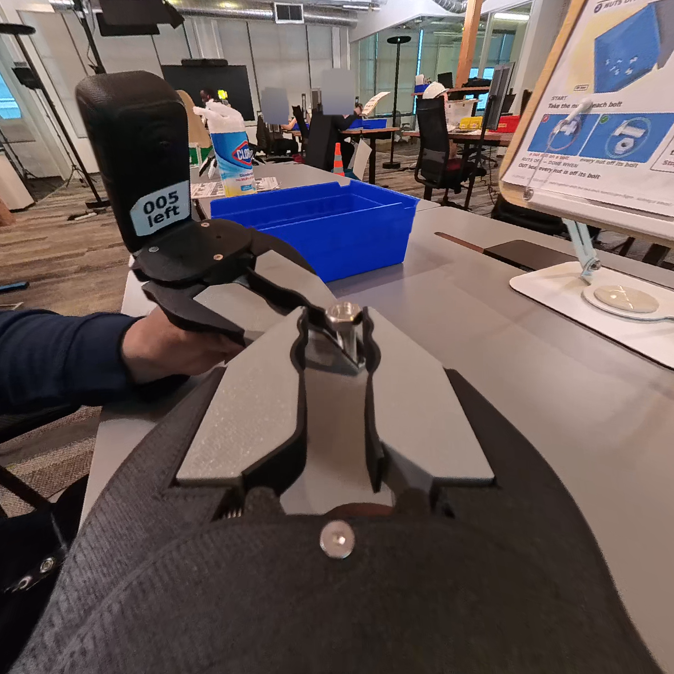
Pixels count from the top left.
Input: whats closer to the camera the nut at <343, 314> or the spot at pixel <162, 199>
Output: The nut at <343, 314>.
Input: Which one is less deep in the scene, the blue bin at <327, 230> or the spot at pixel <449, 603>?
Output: Going with the spot at pixel <449, 603>.
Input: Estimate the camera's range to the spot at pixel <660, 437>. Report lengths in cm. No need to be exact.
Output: Roughly 23 centimeters from the viewpoint.
